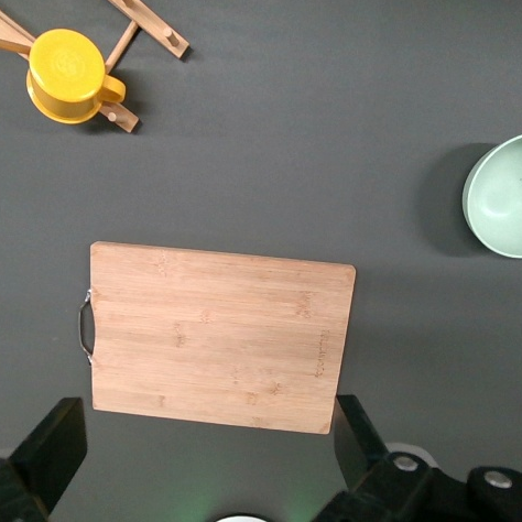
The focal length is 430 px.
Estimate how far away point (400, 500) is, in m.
0.09
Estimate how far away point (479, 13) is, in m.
0.46
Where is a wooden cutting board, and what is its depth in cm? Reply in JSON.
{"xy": [214, 337], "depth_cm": 55.3}
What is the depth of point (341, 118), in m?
0.49
